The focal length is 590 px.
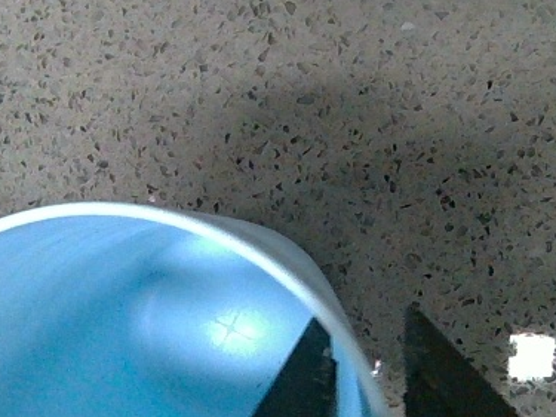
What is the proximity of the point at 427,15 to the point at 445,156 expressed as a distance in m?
0.035

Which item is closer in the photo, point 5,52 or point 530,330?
point 530,330

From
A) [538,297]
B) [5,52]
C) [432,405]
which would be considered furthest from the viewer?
[5,52]

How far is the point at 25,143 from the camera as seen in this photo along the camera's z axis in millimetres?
167

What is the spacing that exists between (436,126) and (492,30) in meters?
0.027

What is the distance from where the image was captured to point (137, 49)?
159mm

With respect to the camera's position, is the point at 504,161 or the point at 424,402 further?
the point at 504,161

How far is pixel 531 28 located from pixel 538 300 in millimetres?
65

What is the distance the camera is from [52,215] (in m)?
0.074

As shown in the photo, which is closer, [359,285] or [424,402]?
[424,402]

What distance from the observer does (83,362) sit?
13.4 cm

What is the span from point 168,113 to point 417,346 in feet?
0.321

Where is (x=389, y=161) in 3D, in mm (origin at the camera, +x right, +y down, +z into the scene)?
(28, -12, 146)

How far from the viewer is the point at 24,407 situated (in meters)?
0.115

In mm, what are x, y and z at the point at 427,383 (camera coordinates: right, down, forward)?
(20, 24, 80)

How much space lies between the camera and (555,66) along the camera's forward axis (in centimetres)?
13.7

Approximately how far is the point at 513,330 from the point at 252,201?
7.2 cm

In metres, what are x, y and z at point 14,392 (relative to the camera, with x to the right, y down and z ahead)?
(-0.049, 0.034, 0.113)

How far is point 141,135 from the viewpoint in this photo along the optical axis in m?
0.160

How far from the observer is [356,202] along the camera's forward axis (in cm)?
14.8

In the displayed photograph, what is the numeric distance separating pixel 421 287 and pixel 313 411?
0.079 metres

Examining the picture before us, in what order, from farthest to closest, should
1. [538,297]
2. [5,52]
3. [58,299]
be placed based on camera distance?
[5,52]
[538,297]
[58,299]

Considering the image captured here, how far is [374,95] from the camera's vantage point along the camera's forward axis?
146 millimetres
